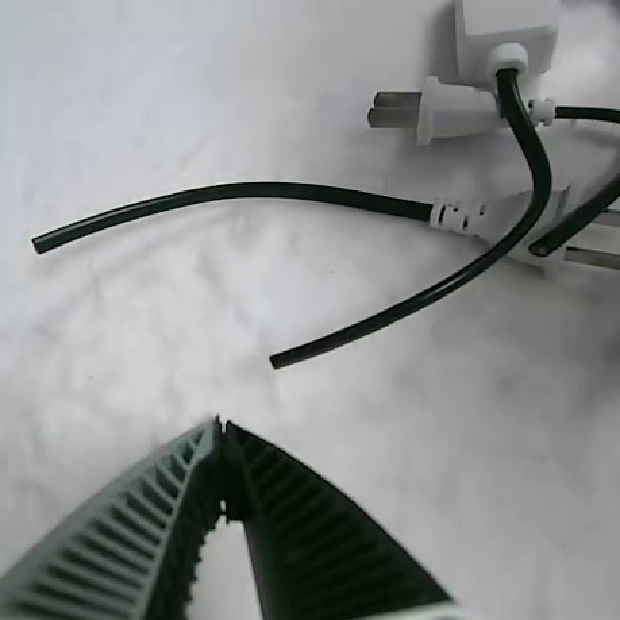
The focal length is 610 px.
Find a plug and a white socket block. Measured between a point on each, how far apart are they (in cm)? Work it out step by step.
Plug: at (488, 222), depth ≈ 15.4 cm
White socket block: at (499, 33), depth ≈ 16.2 cm
Difference in the image plane ≈ 5.1 cm
Depth difference = 16.2 - 15.4 = 0.8 cm
Total distance = √(difference in the image plane² + depth difference²) = √(5.1² + 0.8²) = 5.2 cm
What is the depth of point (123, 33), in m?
0.201
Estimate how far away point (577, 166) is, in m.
0.155
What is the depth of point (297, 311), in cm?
15.9
